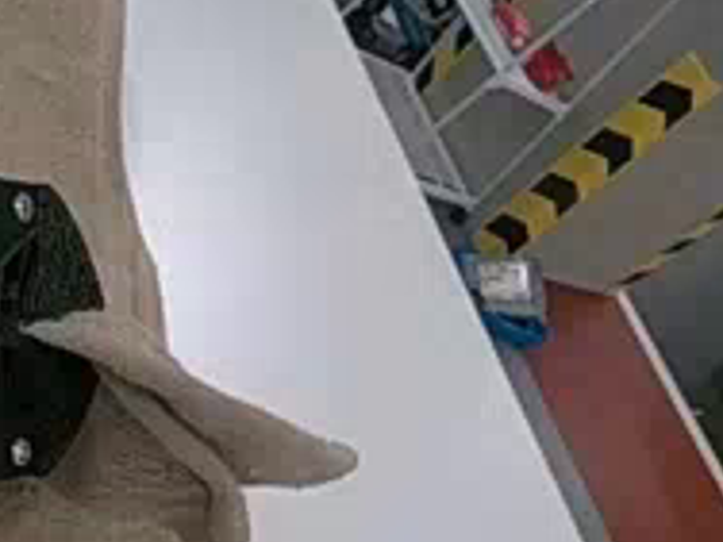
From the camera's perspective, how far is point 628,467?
7.914 ft

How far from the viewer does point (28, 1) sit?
0.401 meters

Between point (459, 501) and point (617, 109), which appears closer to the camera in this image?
point (459, 501)

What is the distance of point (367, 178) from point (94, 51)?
0.203 metres

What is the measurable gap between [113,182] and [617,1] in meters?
2.218

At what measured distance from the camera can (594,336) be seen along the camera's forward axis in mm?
2818

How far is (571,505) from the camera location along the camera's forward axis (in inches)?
81.98

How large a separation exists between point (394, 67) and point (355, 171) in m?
2.211

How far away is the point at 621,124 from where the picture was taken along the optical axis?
2.252 meters

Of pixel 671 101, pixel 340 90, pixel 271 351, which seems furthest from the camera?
pixel 671 101

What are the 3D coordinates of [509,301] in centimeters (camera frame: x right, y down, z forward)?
(40.0, 8.5, 224.1)

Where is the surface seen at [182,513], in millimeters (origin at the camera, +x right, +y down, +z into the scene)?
(-57, 78, 266)

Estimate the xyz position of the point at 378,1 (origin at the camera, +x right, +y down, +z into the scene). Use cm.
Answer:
(6.3, -94.2, 299.3)

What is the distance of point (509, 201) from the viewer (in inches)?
96.72

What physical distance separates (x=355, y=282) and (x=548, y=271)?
2.326m

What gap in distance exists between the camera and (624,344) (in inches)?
115.68

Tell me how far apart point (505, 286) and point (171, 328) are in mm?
1950

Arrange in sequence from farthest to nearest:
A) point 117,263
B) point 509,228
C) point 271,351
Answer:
point 509,228 > point 271,351 > point 117,263

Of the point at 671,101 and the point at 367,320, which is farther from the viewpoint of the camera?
the point at 671,101

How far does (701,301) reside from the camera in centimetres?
385.5

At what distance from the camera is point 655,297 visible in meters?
3.475

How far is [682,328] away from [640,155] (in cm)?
139.7
